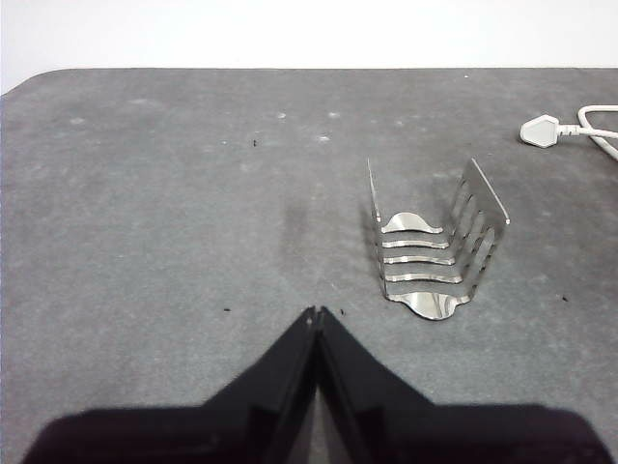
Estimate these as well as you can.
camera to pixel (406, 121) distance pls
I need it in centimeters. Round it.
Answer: ~54cm
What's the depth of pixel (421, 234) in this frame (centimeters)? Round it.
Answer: ~35cm
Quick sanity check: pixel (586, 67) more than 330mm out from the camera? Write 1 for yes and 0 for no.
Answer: 1
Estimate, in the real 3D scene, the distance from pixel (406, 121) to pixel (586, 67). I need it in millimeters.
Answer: ~415mm
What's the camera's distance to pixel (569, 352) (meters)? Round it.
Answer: ~0.26m
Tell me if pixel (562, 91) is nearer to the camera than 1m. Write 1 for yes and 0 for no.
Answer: 1
